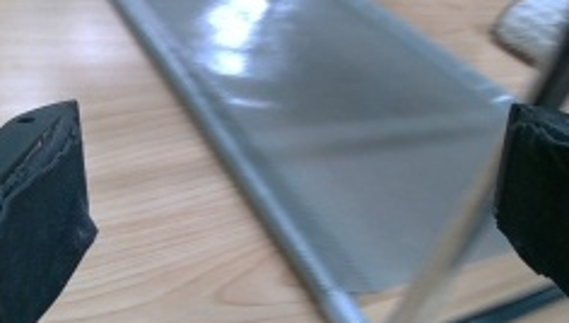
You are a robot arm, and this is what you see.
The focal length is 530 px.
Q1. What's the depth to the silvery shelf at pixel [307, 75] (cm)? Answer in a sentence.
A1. From where the picture was taken, the silvery shelf at pixel [307, 75] is about 36.3 cm away.

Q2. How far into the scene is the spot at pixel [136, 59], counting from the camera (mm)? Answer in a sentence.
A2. Relative to the camera, the spot at pixel [136, 59] sits at a depth of 315 mm.

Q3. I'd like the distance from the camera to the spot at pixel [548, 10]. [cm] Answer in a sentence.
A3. Seen from the camera, the spot at pixel [548, 10] lies at a depth of 52.6 cm.

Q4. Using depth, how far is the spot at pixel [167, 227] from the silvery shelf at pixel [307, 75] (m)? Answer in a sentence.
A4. Taking depth into account, the spot at pixel [167, 227] and the silvery shelf at pixel [307, 75] are 0.185 m apart.

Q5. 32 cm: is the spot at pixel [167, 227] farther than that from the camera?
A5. nope

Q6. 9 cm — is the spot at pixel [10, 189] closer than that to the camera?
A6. yep

